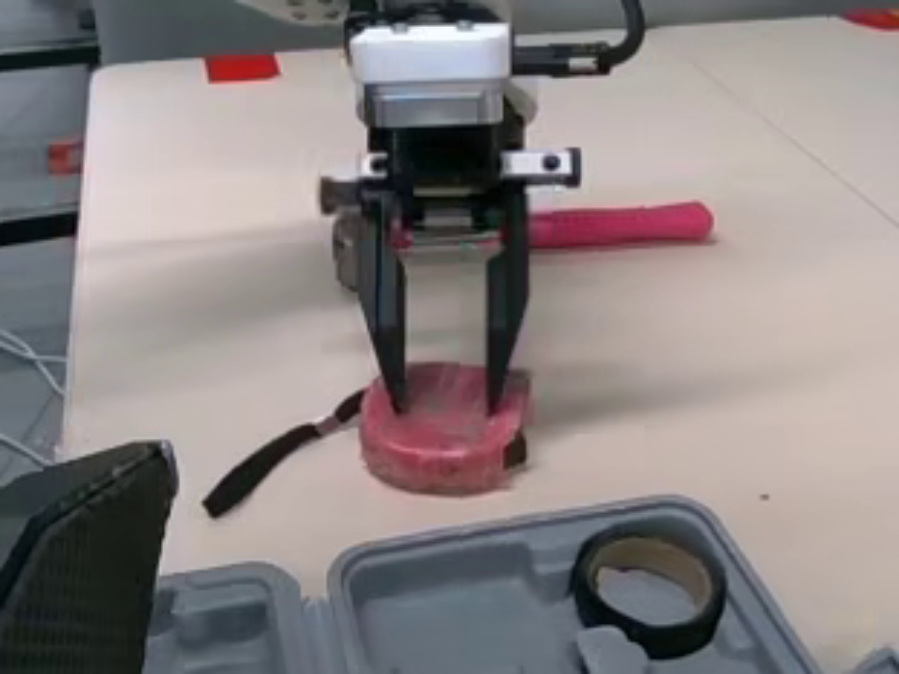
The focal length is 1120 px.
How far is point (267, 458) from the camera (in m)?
0.39
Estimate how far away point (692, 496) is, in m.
0.36
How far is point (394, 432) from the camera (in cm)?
38.1
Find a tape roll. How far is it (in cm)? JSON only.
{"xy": [622, 551], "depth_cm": 32.9}
